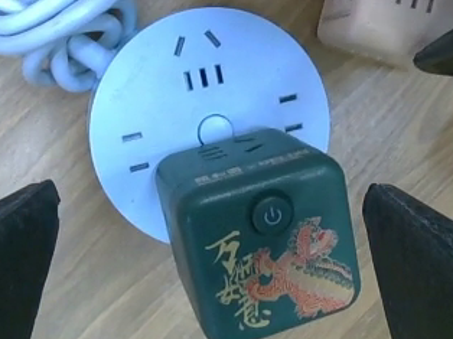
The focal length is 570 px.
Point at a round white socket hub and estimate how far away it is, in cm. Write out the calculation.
Position in the image: (211, 74)
Endpoints: (95, 170), (301, 51)
Size in pixels = √((301 - 95)² + (170 - 51)²) = 238 px
Actual size ≈ 9.6 cm
Distance from the camera = focal length · actual size / size in pixels = 570 · 9.6 / 238 = 23.0 cm
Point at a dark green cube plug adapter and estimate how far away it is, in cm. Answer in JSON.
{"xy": [256, 209], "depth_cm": 17.4}
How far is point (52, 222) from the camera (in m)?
0.148
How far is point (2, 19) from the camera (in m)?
0.202
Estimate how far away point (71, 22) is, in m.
0.198
